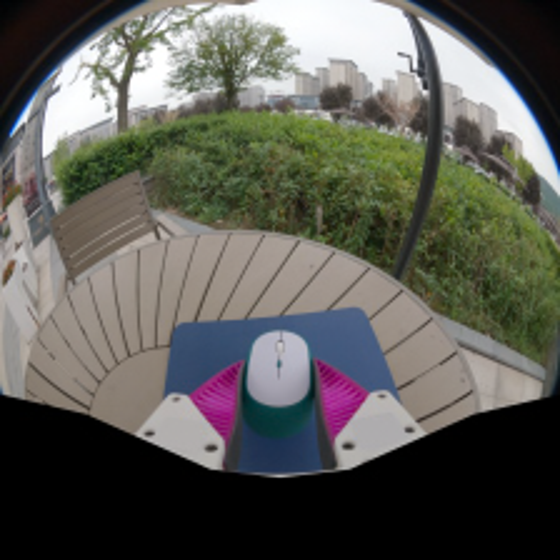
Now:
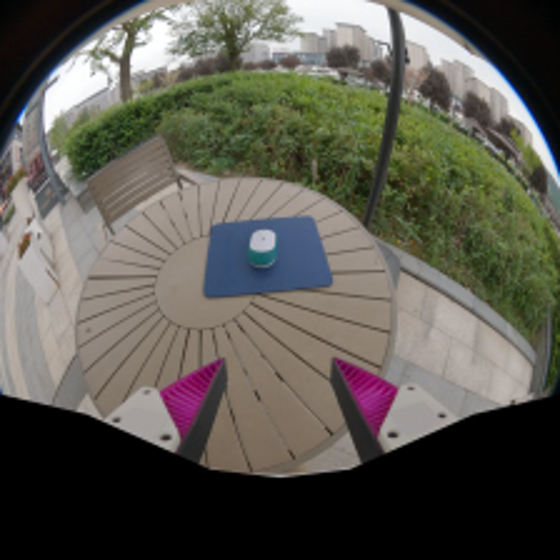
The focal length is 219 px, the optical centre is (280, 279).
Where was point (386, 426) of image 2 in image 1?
on the gripper
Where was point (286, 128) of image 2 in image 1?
[286, 170]
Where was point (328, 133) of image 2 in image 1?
[335, 174]
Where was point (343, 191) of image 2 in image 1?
[354, 243]
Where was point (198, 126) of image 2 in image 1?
[190, 166]
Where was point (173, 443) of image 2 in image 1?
on the gripper
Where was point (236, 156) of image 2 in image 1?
[230, 202]
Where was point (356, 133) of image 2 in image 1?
[367, 173]
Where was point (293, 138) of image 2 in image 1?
[294, 182]
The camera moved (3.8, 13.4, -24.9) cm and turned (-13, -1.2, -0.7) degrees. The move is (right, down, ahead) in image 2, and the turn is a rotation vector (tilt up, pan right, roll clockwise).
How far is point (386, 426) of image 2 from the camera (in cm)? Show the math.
Same point in image 1: it moves with the camera, so can't triangulate
Depth ≈ 6.7 cm
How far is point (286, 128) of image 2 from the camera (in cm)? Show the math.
Same point in image 1: (286, 170)
Lens distortion: too large to triangulate
Depth ≈ 155.5 cm
